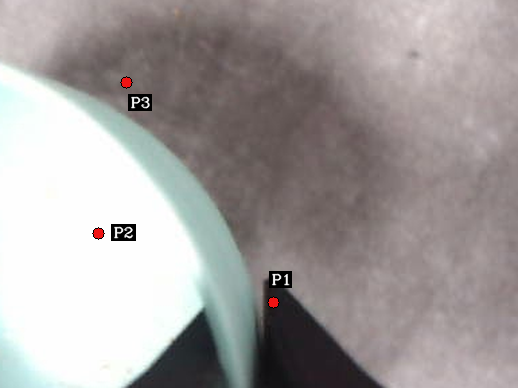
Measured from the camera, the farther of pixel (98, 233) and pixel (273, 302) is pixel (98, 233).
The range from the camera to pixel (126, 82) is 15.6 centimeters.
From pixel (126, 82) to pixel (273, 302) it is 7.6 centimeters.
